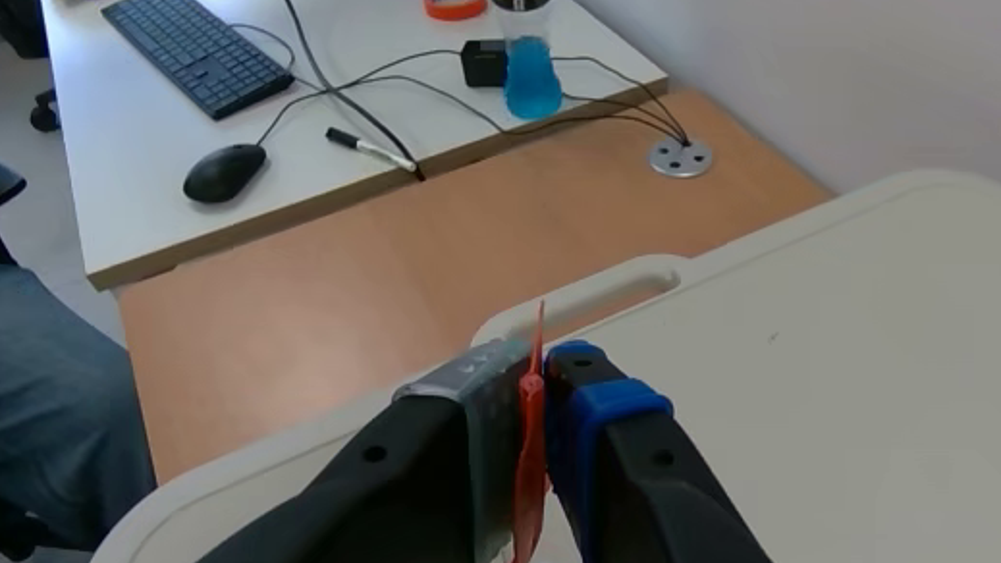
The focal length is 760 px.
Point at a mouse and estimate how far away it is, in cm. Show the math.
Pixel: (224, 174)
Edges: (208, 155), (243, 190)
Apparent size = sqrt((243 - 208)^2 + (190 - 155)^2) = 49 px
Physical size: about 5.7 cm
Depth = focal length * physical size / apparent size = 760 * 5.7 / 49 = 88.4 cm
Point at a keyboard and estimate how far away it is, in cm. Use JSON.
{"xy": [195, 47], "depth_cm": 104.2}
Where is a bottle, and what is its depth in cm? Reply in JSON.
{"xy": [521, 10], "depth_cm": 83.2}
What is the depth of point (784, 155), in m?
0.878
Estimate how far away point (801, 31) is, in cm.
77.2
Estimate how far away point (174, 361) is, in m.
0.699
